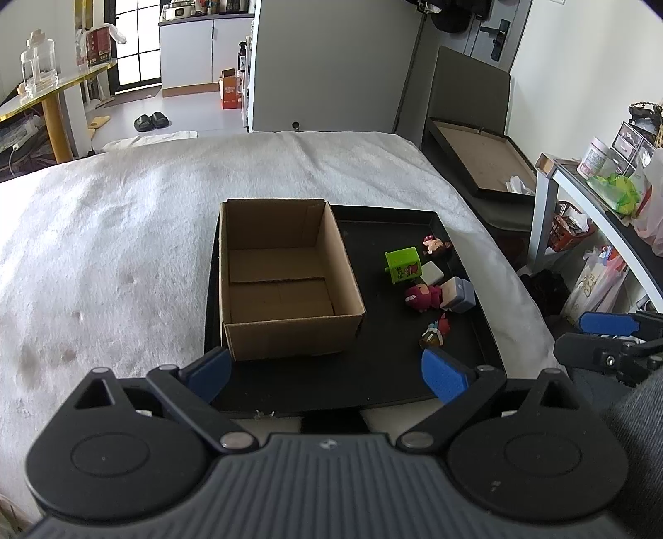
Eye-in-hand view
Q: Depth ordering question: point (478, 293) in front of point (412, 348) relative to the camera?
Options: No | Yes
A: No
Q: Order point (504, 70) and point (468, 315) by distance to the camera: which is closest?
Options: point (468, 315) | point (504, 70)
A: point (468, 315)
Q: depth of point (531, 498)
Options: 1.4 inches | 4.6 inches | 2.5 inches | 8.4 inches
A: 1.4 inches
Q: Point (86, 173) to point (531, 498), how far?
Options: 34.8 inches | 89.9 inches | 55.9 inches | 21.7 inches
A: 34.8 inches
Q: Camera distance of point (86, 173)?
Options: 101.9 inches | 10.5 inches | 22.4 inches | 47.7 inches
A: 22.4 inches
